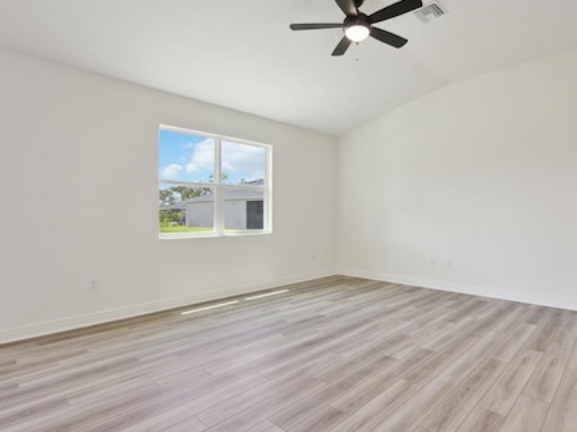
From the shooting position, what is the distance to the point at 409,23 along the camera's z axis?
11.5 feet

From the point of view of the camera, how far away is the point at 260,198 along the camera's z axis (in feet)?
19.3

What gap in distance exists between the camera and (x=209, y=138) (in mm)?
5225

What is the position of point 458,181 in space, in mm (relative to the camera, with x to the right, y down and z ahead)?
(2730, -548, 4985)

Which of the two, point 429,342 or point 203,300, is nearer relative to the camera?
point 429,342

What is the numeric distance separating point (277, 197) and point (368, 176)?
1.83 metres

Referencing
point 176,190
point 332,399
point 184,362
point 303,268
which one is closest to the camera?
point 332,399

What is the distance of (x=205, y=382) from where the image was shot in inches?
103

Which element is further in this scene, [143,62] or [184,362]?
[143,62]

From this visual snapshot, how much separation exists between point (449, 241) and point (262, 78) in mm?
3711

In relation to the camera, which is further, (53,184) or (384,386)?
(53,184)

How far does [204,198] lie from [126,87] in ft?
5.56

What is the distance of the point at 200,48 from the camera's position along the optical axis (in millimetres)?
3775

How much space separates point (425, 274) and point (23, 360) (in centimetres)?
504

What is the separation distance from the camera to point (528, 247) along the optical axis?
423 centimetres

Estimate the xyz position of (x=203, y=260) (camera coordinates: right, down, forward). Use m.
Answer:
(-1.16, 0.64, 5.02)

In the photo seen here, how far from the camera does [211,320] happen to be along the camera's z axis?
4116mm

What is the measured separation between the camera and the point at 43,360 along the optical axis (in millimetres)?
3243

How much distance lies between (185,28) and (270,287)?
12.7 ft

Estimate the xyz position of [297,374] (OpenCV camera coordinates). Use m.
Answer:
(0.09, 1.24, 2.64)

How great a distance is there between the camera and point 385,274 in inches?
236

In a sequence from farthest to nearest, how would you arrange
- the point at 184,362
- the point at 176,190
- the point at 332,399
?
the point at 176,190, the point at 184,362, the point at 332,399

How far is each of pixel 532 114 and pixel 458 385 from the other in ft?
12.8
